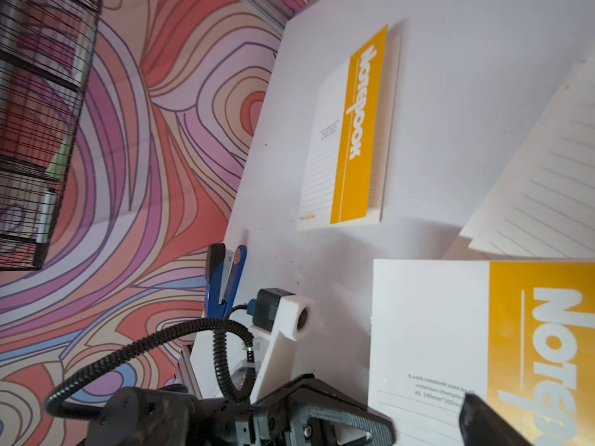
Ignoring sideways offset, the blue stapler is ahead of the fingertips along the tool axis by 37.4 cm.
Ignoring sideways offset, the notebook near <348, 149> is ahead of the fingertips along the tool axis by 27.6 cm.
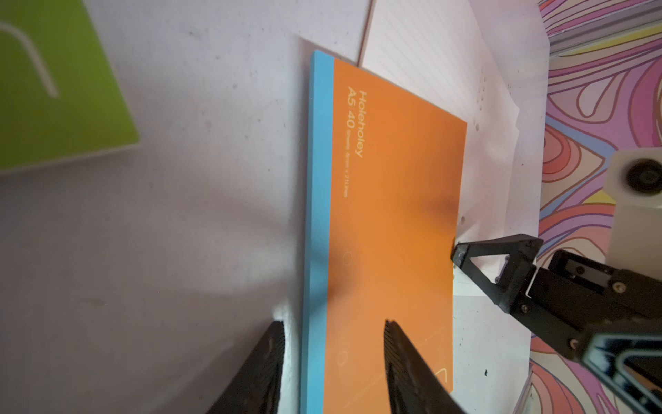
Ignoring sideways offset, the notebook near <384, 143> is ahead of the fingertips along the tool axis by 6.7 cm.
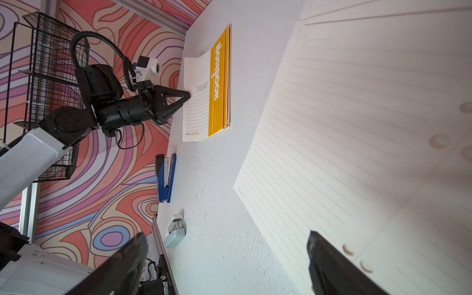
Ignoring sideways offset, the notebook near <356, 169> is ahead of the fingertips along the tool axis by 4.8 cm.
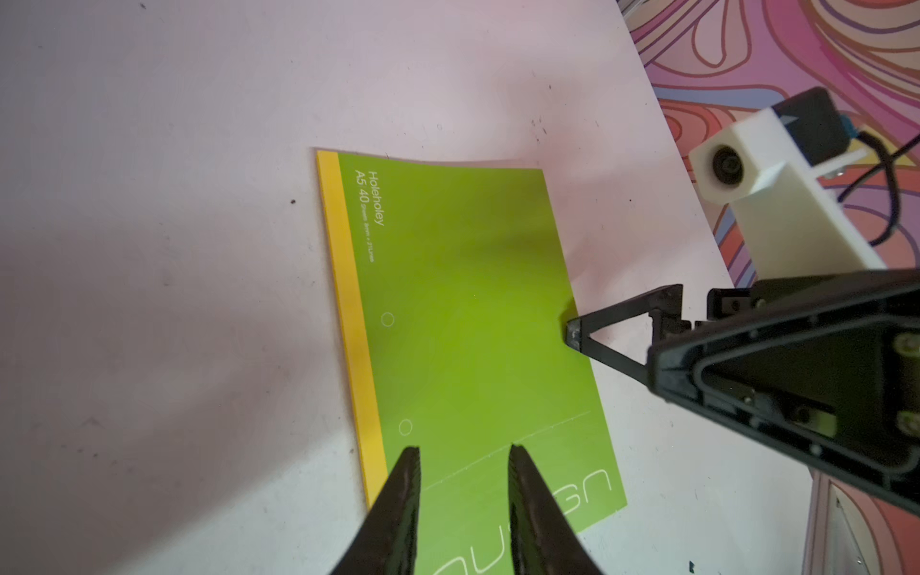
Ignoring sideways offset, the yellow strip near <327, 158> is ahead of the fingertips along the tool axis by 10.7 cm.
